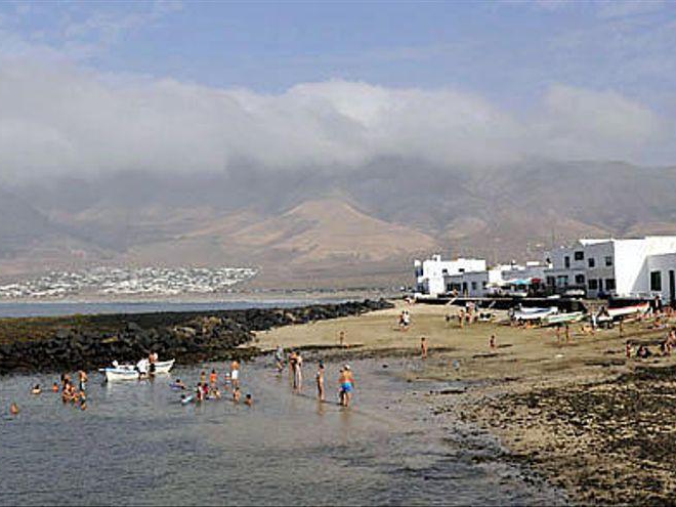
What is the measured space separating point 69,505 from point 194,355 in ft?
136

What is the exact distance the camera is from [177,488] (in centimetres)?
2435

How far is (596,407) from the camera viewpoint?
3063 cm

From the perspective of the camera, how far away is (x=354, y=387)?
41874 millimetres

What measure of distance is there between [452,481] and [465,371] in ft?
75.4

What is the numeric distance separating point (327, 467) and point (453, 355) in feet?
96.7

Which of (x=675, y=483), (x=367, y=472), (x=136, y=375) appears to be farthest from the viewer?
(x=136, y=375)

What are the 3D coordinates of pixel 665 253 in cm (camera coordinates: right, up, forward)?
(3049, 0, 7876)

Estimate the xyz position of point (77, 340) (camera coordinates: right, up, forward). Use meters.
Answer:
(-21.83, -7.30, 72.77)

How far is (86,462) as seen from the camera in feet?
93.8

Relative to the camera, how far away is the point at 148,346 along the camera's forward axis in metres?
69.5

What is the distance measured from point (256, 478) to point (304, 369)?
27391 mm

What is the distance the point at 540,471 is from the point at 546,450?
226 cm

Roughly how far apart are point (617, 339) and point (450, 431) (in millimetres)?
26299

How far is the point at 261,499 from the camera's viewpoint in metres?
22.5

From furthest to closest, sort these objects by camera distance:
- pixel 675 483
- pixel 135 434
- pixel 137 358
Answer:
pixel 137 358, pixel 135 434, pixel 675 483

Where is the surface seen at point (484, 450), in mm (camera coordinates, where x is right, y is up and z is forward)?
(4521, -6049, 26205)

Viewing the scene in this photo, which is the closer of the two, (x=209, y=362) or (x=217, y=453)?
(x=217, y=453)

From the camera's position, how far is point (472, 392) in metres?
37.7

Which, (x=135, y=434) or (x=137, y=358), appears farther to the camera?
(x=137, y=358)

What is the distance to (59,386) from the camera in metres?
49.6

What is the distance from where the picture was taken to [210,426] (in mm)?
34061

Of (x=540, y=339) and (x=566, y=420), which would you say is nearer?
(x=566, y=420)
